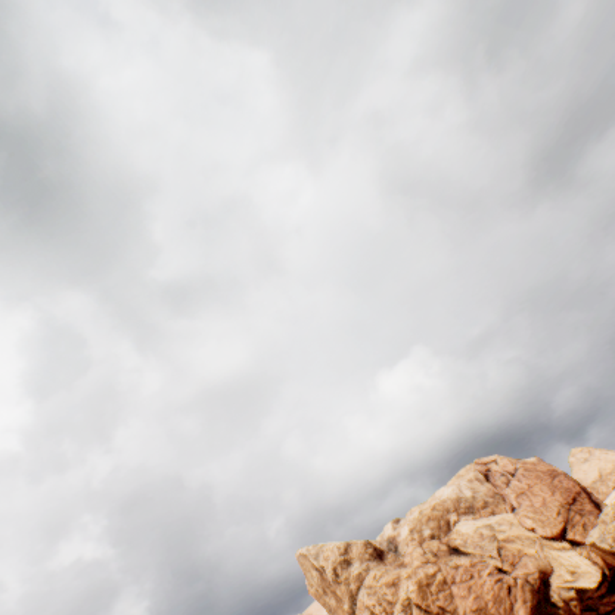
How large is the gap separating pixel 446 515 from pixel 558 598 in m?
17.9

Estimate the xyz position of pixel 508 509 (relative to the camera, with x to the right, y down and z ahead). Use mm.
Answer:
(32489, 33716, 85692)

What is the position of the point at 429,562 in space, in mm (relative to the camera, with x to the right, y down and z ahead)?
(17146, 37524, 74100)

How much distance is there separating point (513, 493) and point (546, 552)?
975 centimetres

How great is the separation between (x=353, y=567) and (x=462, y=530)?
59.2 feet

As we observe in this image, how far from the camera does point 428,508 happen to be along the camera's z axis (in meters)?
84.3

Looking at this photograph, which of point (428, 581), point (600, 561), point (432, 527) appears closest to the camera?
point (428, 581)

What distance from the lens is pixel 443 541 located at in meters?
79.0

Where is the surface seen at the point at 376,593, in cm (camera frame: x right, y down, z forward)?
(896, 4026, 6997)

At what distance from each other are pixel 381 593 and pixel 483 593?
43.1 feet

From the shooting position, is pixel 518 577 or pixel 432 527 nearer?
pixel 518 577

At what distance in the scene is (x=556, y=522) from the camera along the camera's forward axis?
7543cm

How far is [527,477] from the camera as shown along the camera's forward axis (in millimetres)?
82407

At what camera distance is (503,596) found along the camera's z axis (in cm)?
6564

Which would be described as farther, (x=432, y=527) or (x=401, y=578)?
(x=432, y=527)

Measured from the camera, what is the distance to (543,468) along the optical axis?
8326 centimetres

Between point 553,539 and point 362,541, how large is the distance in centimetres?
2733

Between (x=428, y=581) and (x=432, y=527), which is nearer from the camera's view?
(x=428, y=581)

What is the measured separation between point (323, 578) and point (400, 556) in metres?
12.9

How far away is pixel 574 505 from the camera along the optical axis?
78105mm

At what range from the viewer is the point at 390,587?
6967cm

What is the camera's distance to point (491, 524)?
262ft

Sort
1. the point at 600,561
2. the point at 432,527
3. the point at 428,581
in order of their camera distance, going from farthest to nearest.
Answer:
the point at 432,527, the point at 600,561, the point at 428,581
